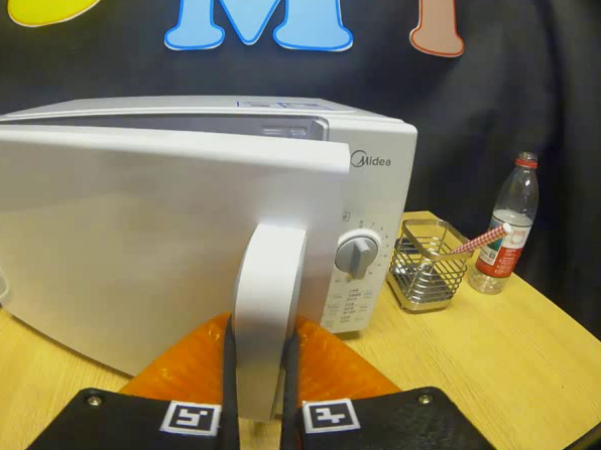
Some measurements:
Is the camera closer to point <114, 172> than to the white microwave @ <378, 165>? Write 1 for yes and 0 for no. 1
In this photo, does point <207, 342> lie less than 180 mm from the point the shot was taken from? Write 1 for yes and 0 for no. 1
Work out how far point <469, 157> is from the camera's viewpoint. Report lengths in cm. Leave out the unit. 62.3
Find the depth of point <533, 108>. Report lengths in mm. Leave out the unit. 554
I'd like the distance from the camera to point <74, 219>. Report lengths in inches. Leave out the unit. 5.3
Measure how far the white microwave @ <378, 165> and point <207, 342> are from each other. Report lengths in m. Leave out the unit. 0.169
